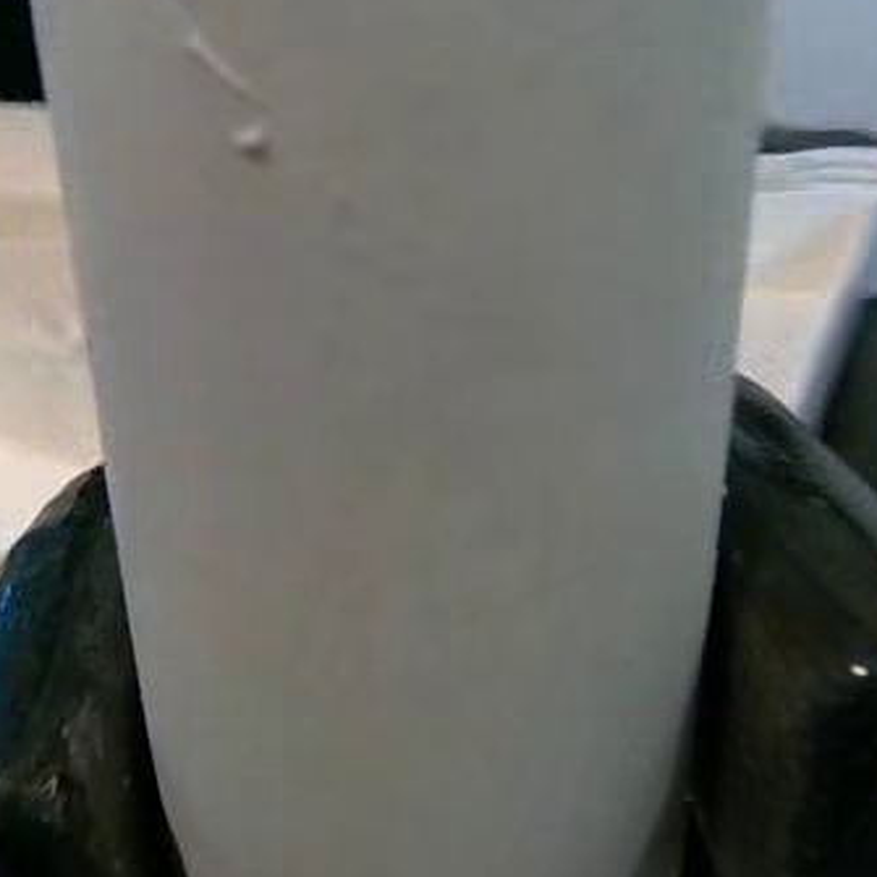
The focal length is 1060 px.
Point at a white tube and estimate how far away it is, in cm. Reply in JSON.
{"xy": [349, 438], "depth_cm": 5.4}
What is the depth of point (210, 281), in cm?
5.4
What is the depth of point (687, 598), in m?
0.060
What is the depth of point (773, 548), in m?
0.061
